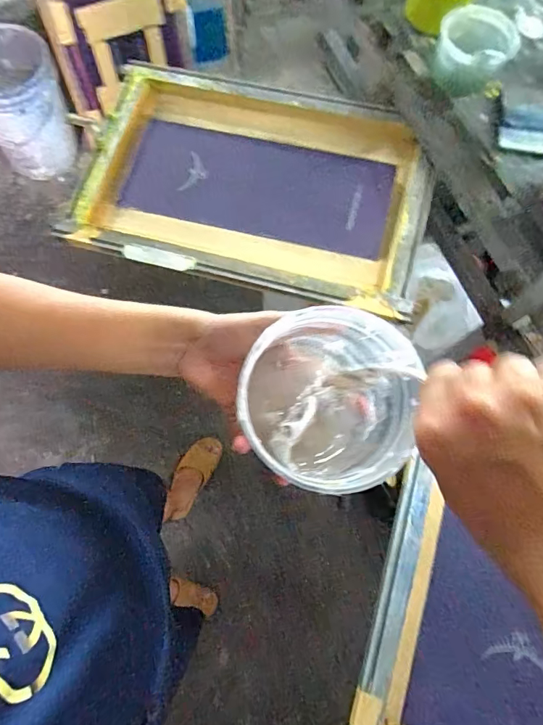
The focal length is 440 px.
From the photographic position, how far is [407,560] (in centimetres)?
64.6

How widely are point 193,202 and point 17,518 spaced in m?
0.733

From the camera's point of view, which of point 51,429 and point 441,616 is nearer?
point 441,616

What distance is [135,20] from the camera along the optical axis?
4.812ft

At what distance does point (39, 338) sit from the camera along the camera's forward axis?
1.187ft

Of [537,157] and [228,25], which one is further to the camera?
[228,25]

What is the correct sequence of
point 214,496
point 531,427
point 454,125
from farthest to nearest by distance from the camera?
1. point 214,496
2. point 454,125
3. point 531,427

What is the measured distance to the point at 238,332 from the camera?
35.9 centimetres

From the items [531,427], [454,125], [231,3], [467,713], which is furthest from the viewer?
[231,3]

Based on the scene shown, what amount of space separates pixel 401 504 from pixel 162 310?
19.85 inches

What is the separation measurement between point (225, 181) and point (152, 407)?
33.21 inches

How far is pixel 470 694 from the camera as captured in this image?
626 mm

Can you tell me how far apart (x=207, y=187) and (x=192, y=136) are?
0.400 feet

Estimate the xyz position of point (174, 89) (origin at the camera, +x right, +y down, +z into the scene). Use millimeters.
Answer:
(-204, -558, 912)

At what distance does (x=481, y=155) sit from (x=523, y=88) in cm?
13.5

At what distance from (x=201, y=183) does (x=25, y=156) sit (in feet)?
3.775

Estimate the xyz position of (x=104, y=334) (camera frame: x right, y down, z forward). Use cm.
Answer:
(-14.4, -2.3, 36.6)

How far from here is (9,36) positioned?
1.516 m

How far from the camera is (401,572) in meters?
0.640

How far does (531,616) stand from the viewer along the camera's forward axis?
25.50 inches

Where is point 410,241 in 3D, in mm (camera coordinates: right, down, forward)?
(238, -209, 791)

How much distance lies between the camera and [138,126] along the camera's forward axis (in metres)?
0.921

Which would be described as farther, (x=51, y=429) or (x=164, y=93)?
(x=51, y=429)
